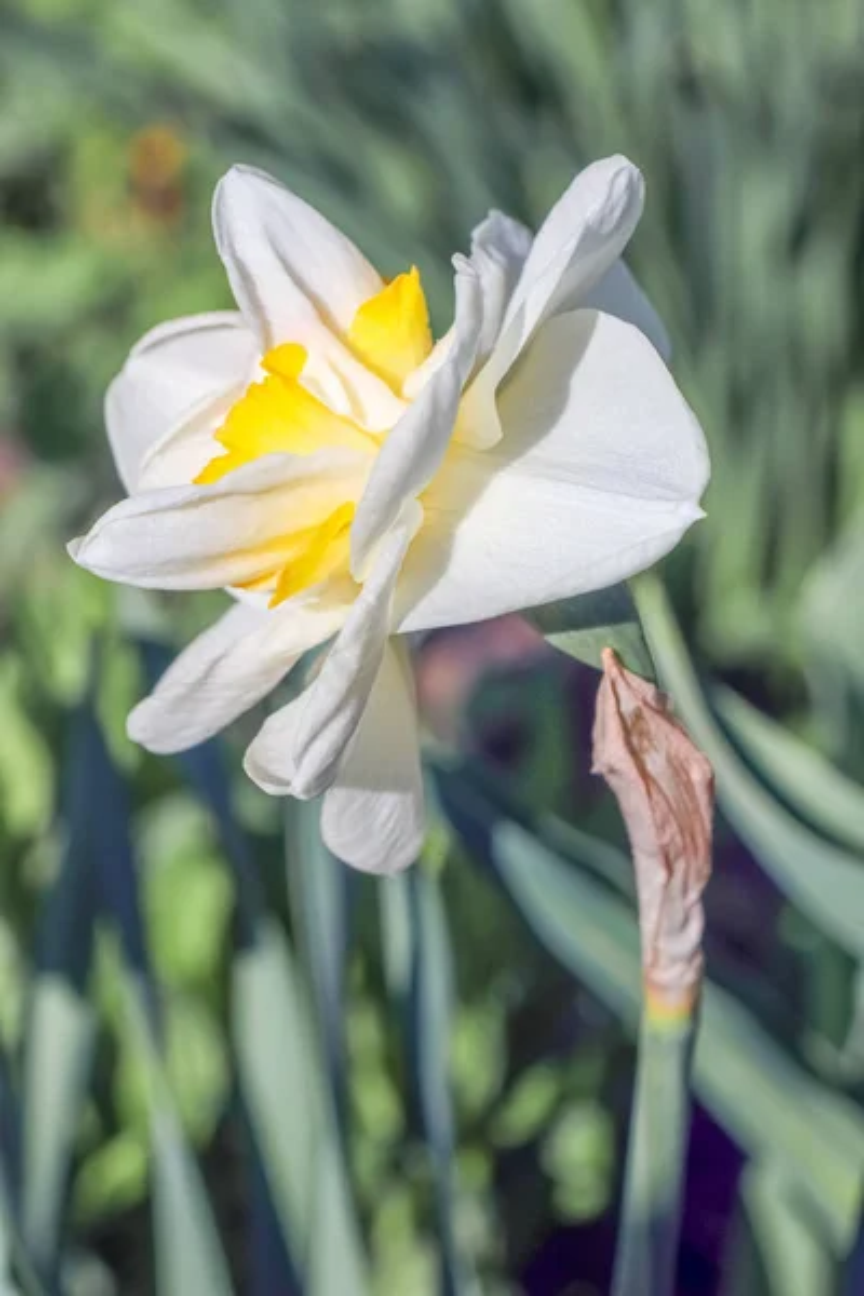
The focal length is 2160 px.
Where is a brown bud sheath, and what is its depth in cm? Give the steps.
Pixel: (659, 826)
Opposite edges: (608, 649), (685, 1011)
Size in pixels = √((685 - 608)² + (1011 - 649)²) = 370 px
Physical size ≈ 4.5 cm
Depth = focal length × physical size / size in pixels = 2160 × 4.5 / 370 = 26.3 cm
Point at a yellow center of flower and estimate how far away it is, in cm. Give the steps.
Pixel: (320, 428)
Opposite edges: (247, 588), (411, 268)
Size in pixels = √((411 - 247)² + (588 - 268)²) = 360 px
Physical size ≈ 4.5 cm
Depth = focal length × physical size / size in pixels = 2160 × 4.5 / 360 = 27.0 cm
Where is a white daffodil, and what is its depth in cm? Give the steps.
Pixel: (389, 476)
Opposite edges: (150, 748), (642, 184)
Size in pixels = √((642 - 150)² + (748 - 184)²) = 748 px
Physical size ≈ 9.2 cm
Depth = focal length × physical size / size in pixels = 2160 × 9.2 / 748 = 26.6 cm
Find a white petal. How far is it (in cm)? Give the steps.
Pixel: (560, 482)
Opposite edges: (417, 629), (666, 368)
Size in pixels = √((666 - 417)² + (629 - 368)²) = 361 px
Physical size ≈ 4.4 cm
Depth = focal length × physical size / size in pixels = 2160 × 4.4 / 361 = 26.3 cm
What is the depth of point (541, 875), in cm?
37.4
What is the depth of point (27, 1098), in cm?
39.0
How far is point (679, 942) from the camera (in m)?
0.271
